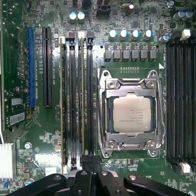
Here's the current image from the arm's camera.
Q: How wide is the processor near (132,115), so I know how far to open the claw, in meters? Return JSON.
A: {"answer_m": 0.044}
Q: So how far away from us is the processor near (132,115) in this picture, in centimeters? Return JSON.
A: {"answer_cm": 18.4}
